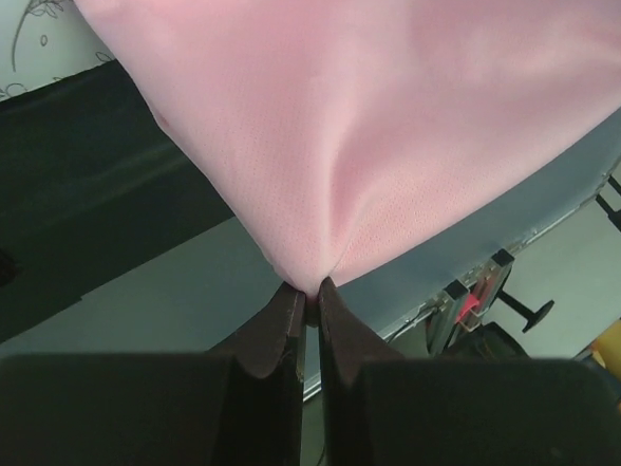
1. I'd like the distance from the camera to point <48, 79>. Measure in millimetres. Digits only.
168
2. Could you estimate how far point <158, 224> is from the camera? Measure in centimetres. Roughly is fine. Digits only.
25
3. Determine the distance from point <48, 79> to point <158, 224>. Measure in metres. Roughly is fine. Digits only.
0.10
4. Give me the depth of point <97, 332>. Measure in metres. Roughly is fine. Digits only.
0.29
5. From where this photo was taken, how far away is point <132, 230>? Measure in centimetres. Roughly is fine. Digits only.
24
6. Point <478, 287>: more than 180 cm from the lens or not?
no
